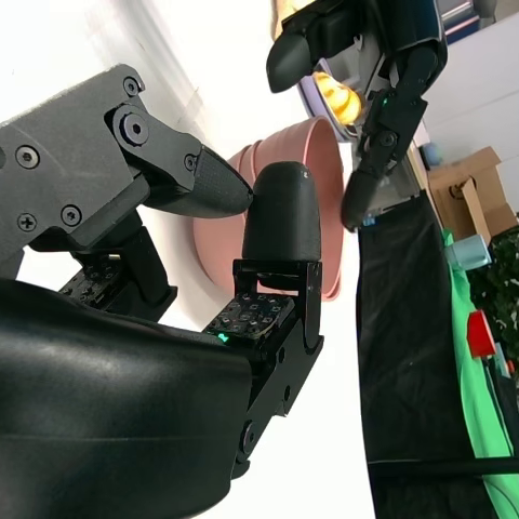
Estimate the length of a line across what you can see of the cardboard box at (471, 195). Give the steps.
True span: about 39.3 cm
Edge pixels: (458, 161), (490, 240)
Span in pixels = sqrt((490 - 458)^2 + (240 - 161)^2) = 85 px
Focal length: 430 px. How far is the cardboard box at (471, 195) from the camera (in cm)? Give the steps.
Depth = focal length * true span / span in pixels = 430 * 39.3 / 85 = 198.8 cm
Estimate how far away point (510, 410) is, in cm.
119.9
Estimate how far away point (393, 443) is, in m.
0.810
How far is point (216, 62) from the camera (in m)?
0.443
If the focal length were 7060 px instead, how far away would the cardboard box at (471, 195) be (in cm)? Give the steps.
Depth = focal length * true span / span in pixels = 7060 * 39.3 / 85 = 3264.2 cm
